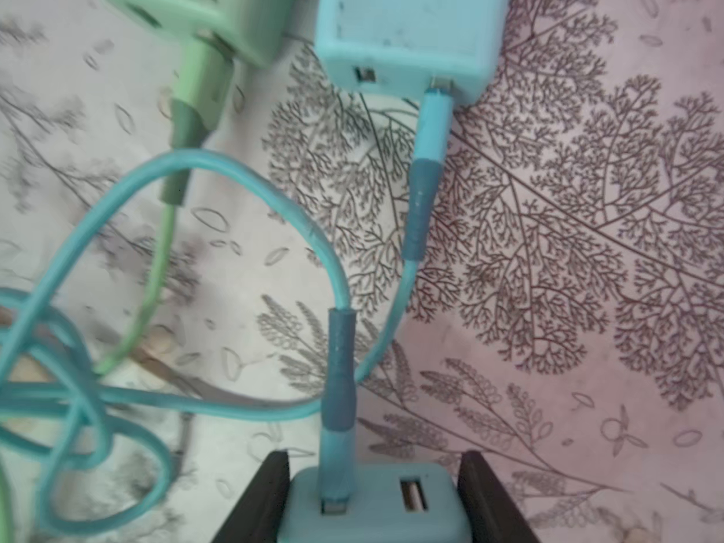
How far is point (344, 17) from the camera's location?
82 mm

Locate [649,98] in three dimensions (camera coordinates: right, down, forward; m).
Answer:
(0.076, -0.043, 0.098)

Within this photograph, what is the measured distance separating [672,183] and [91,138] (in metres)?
0.161

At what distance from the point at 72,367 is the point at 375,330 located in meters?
0.075

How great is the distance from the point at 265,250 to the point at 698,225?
0.117m

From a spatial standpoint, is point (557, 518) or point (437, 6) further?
point (557, 518)

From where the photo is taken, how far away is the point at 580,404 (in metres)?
0.106

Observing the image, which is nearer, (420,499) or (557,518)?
(420,499)

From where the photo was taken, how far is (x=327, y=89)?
10.6 cm

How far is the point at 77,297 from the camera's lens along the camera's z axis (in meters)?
0.117

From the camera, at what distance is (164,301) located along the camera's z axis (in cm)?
11.4

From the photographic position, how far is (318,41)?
0.084m

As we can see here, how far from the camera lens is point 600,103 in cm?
10.0

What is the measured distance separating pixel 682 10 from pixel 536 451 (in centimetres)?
11.6

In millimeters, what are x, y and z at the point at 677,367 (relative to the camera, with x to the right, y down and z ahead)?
(85, 24, 103)

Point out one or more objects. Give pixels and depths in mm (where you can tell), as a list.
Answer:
- teal plug (371, 542): 75 mm
- teal cable (338, 374)
- light blue charger (420, 0): 79 mm

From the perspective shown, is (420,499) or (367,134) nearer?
(420,499)

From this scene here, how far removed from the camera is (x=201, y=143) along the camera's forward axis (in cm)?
9.8
